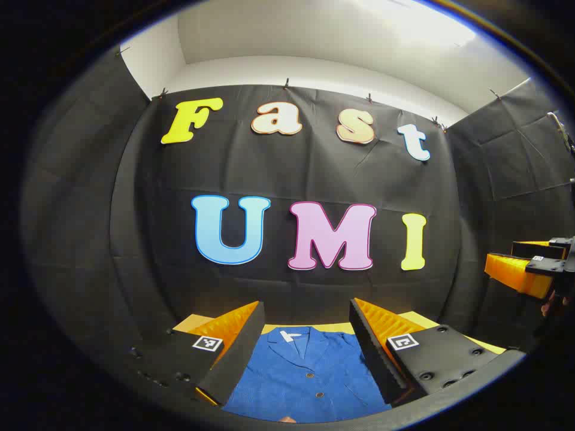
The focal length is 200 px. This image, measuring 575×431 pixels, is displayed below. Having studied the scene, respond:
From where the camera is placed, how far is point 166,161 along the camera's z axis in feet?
2.630

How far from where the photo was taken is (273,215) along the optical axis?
0.783m

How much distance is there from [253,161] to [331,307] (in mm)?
811

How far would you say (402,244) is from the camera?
747 millimetres

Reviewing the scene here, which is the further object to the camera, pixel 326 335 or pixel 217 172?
pixel 217 172

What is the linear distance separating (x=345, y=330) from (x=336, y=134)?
102.1 centimetres

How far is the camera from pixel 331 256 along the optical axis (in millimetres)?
756

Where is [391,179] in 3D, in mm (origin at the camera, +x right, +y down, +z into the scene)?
(476, -196, 779)

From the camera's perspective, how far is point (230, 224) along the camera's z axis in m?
0.782

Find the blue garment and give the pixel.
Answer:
[305,374]

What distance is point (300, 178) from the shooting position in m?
0.791

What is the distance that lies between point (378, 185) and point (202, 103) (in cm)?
106.8

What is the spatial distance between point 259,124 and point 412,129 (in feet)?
2.767

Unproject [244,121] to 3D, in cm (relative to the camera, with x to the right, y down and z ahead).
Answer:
(-22.0, -52.3, 82.1)

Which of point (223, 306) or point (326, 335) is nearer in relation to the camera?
point (326, 335)

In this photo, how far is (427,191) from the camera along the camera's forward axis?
0.766 meters

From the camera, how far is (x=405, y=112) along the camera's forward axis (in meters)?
0.814
